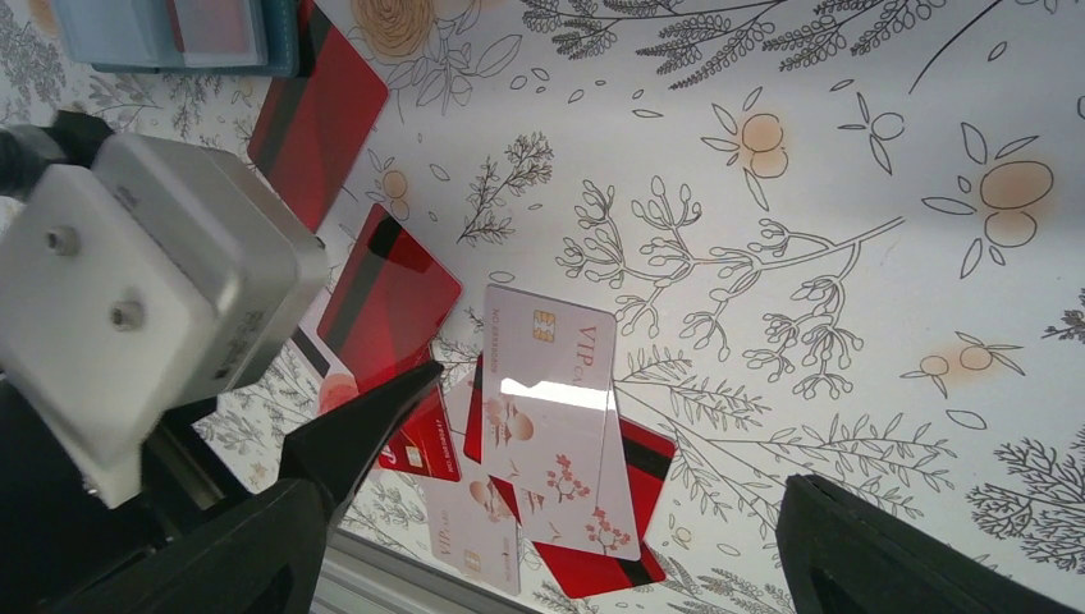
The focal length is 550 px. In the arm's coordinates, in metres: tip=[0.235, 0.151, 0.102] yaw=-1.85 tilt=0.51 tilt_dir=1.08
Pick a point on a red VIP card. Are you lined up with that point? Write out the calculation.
Red VIP card: at (397, 291)
Where the gripper would land: (706, 328)
Error right in the picture ≈ -0.133 m
Error up in the picture ≈ -0.006 m, after correcting for the viewing angle (in raw pixels, the point is above the landing spot)
Picture right, in the arm's axes = (cos(yaw), sin(yaw)) = (cos(-1.85), sin(-1.85)) = (-0.276, -0.961)
Picture up, in the arm's axes = (-sin(yaw), cos(yaw)) = (0.961, -0.276)
Move = error right × picture right + error up × picture up = -0.133 × (-0.276, -0.961) + (-0.006) × (0.961, -0.276) = (0.031, 0.129) m
New position = tip + move = (0.235, 0.151) + (0.031, 0.129) = (0.266, 0.280) m
Distance to move = √(0.031² + 0.129²) = 0.133 m
Lined up (within 0.02 m)? 0.133 ≥ 0.02, so no
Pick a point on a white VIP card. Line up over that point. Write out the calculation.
White VIP card: at (548, 395)
Where the gripper would land: (706, 328)
Error right in the picture ≈ -0.058 m
Error up in the picture ≈ -0.037 m
Picture right, in the arm's axes = (cos(yaw), sin(yaw)) = (cos(-1.85), sin(-1.85)) = (-0.276, -0.961)
Picture up, in the arm's axes = (-sin(yaw), cos(yaw)) = (0.961, -0.276)
Move = error right × picture right + error up × picture up = -0.058 × (-0.276, -0.961) + (-0.037) × (0.961, -0.276) = (-0.020, 0.066) m
New position = tip + move = (0.235, 0.151) + (-0.020, 0.066) = (0.215, 0.217) m
Distance to move = √((-0.020)² + 0.066²) = 0.069 m
Lined up before moving (within 0.02 m)? 0.069 ≥ 0.02, so no
